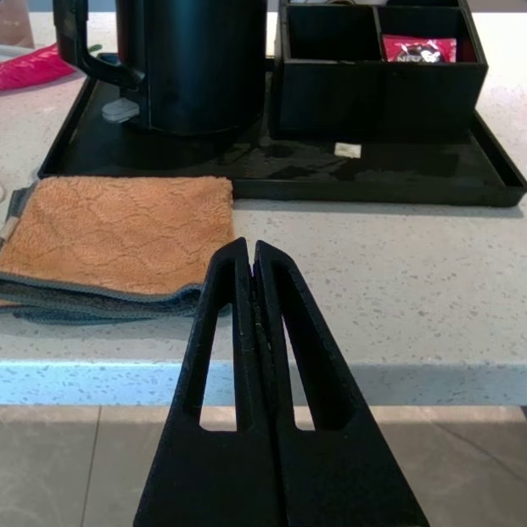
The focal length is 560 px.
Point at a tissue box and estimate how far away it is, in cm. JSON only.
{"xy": [348, 98], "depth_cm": 46.6}
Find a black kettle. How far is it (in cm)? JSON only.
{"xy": [186, 75], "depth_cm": 44.1}
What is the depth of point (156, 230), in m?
0.348
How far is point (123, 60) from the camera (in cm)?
45.8
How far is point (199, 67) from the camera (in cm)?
43.8
